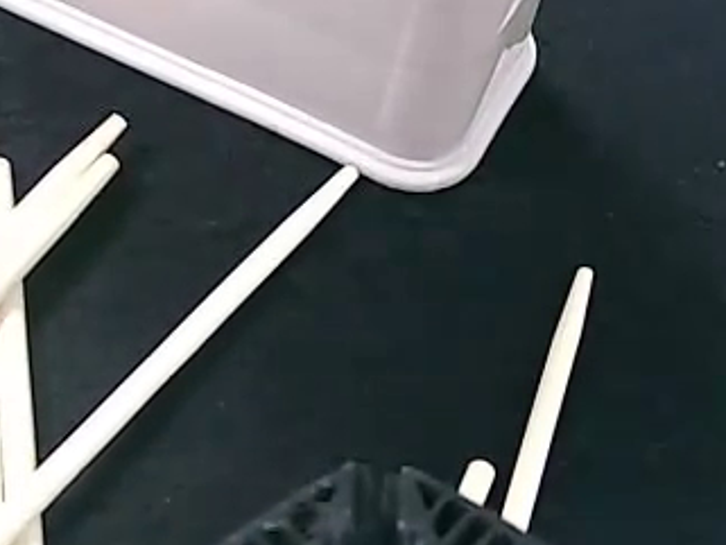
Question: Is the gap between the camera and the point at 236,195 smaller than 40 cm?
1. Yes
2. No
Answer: 1. Yes

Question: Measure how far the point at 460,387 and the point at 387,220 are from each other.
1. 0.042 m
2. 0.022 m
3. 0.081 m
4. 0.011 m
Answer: 1. 0.042 m

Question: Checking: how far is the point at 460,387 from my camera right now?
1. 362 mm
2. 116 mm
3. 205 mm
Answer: 3. 205 mm

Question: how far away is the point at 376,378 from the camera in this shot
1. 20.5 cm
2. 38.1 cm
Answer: 1. 20.5 cm

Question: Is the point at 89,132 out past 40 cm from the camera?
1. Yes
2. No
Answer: 2. No

